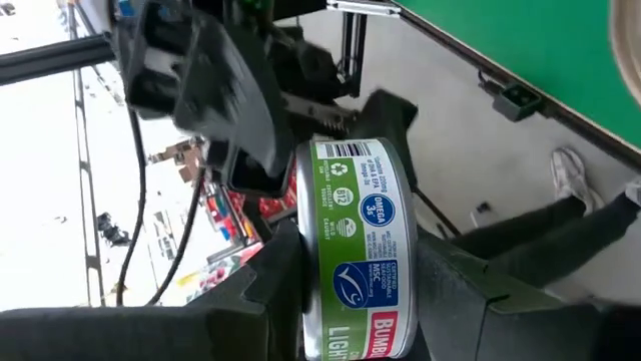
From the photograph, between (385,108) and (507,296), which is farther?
(385,108)

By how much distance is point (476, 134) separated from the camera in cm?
166.7

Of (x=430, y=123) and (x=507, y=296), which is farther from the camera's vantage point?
(x=430, y=123)

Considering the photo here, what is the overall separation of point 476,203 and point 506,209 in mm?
198

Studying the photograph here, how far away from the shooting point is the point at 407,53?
1905 mm

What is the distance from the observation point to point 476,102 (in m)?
1.587

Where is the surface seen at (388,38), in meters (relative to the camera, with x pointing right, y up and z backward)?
(0.391, 0.890, -2.000)

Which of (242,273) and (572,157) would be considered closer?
(242,273)

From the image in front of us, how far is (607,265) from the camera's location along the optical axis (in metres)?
1.273

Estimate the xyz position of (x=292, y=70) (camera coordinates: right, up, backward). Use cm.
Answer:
(-2.0, 7.0, -20.2)

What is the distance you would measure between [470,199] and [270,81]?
197.3 centimetres

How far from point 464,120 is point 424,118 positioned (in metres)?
0.322

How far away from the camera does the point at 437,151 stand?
2.006m

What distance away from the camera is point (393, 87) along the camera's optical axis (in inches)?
85.30

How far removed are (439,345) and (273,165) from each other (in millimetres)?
85

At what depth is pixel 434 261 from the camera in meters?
0.083

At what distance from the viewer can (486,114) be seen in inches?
61.44

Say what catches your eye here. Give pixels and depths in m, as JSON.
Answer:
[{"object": "green label", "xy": [361, 252], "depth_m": 0.092}]
